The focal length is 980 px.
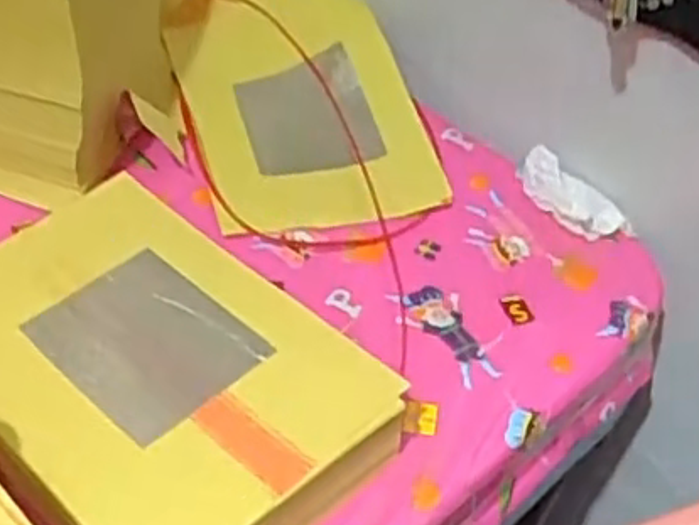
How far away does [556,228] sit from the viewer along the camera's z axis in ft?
2.130

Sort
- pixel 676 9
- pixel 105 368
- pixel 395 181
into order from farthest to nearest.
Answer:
pixel 395 181, pixel 676 9, pixel 105 368

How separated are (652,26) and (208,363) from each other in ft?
1.036

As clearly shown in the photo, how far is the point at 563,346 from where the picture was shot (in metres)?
0.589

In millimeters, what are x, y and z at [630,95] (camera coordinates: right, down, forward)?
(170, -101, 619)

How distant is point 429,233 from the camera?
2.095ft

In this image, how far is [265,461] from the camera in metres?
0.462

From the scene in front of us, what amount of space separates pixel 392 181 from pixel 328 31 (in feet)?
0.563

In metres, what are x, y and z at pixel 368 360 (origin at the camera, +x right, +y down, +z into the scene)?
(0.010, 0.052, 0.518)

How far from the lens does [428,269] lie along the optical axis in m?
0.617

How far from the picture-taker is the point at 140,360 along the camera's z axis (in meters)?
0.521

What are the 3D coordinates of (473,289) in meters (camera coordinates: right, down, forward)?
(0.076, 0.017, 0.609)

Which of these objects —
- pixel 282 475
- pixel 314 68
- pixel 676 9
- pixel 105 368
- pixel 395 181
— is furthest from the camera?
pixel 314 68

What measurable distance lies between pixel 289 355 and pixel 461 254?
16.3cm

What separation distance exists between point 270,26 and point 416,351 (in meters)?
0.340

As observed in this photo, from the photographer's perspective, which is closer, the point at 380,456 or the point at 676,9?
the point at 380,456

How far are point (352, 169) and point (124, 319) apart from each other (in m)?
0.211

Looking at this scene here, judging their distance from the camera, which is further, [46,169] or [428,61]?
[428,61]

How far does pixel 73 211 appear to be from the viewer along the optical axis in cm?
55.3

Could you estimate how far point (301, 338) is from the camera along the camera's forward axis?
518 millimetres

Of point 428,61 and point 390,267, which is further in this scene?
point 428,61

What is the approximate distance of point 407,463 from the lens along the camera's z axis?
521 mm

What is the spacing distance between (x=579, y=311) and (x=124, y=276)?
0.909 ft
